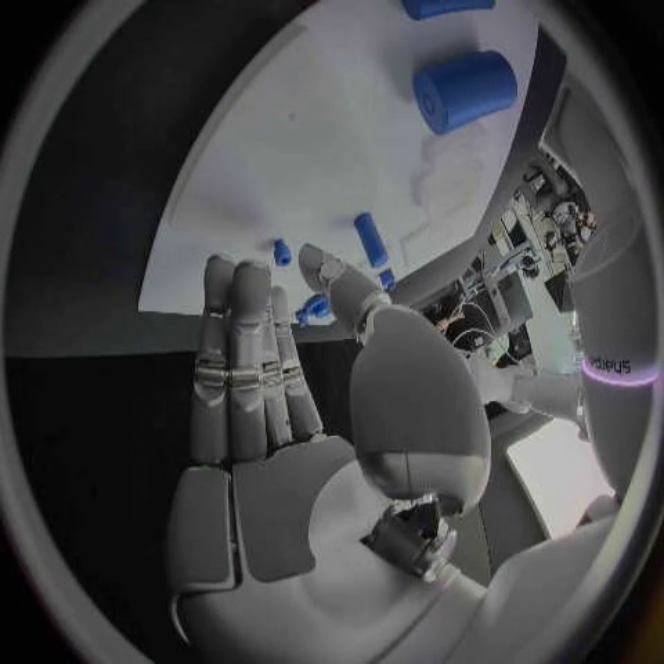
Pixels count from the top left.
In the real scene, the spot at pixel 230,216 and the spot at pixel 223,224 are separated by 0.8 cm, point to point.
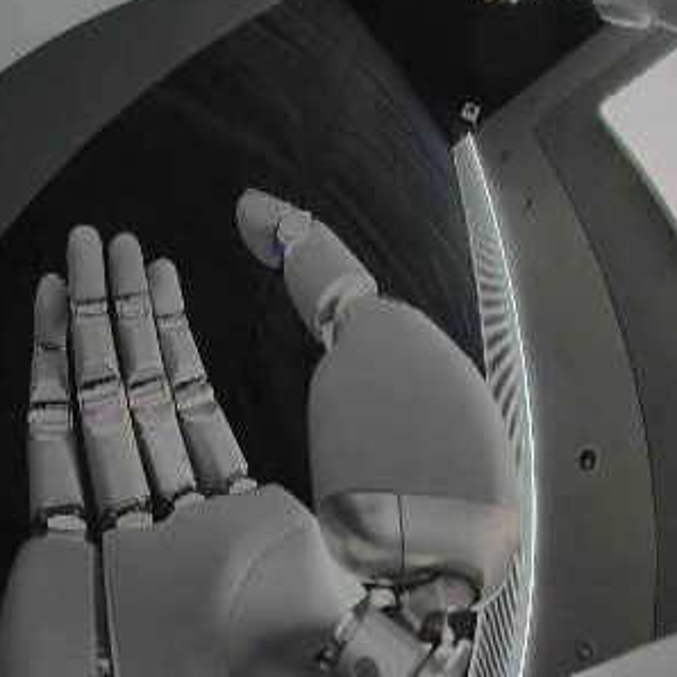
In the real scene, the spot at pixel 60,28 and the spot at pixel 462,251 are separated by 200.8 cm, point to point.
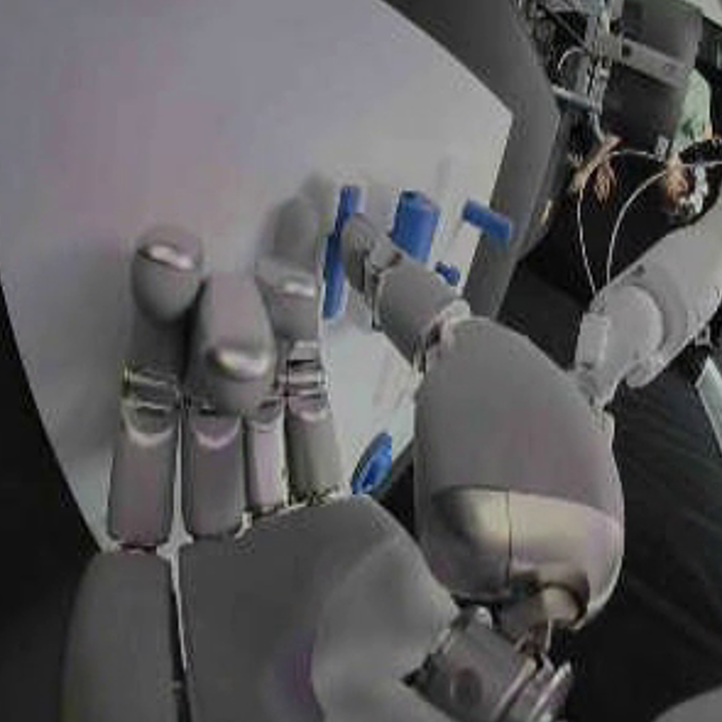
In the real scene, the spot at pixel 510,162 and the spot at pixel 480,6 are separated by 20.8 cm, point to point.
